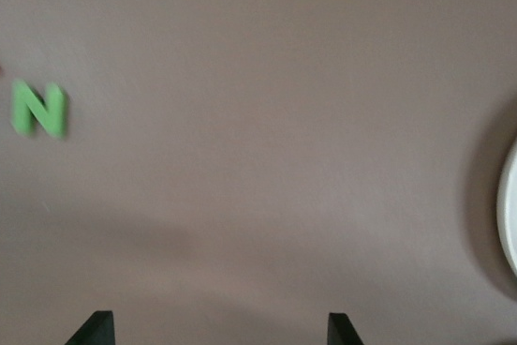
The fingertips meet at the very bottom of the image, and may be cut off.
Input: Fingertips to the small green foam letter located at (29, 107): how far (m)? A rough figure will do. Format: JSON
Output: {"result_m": 0.19}
